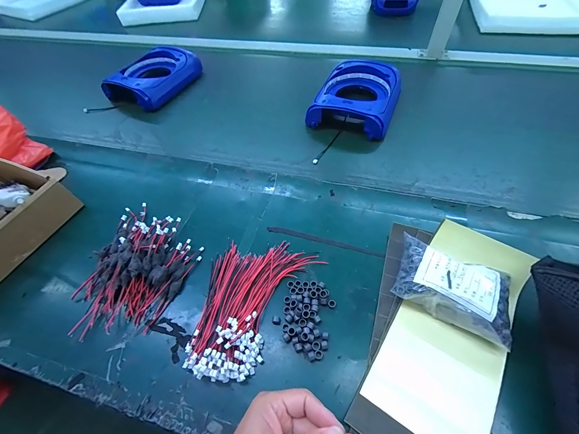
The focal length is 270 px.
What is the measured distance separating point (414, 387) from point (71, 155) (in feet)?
2.391

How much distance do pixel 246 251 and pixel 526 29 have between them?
94.0 cm

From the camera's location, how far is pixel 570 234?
404 mm

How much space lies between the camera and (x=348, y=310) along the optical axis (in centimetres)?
35.9

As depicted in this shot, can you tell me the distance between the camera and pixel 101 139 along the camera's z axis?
606 millimetres

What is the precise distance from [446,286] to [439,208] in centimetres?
18.0

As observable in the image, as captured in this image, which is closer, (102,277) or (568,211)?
(102,277)

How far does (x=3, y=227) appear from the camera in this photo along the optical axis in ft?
1.256

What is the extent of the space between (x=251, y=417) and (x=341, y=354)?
0.137m

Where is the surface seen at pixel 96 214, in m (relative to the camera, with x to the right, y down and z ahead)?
(-0.341, -0.005, 0.479)

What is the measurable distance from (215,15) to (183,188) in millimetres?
1003

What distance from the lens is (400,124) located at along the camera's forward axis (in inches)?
23.09

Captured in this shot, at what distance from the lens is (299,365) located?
1.069 feet

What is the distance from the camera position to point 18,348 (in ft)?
1.136

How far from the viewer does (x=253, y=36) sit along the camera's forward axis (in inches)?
49.28

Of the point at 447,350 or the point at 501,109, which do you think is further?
the point at 501,109

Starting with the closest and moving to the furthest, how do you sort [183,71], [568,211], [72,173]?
1. [568,211]
2. [72,173]
3. [183,71]

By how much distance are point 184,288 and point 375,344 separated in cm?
26.8

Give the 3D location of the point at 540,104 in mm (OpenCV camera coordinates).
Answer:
(564, -254, 609)

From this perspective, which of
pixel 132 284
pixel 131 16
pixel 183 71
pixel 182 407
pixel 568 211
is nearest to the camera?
pixel 182 407

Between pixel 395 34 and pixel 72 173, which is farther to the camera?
pixel 395 34

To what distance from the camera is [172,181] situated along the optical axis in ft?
1.698

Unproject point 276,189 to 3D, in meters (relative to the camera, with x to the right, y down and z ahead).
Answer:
(-0.024, -0.050, 0.493)
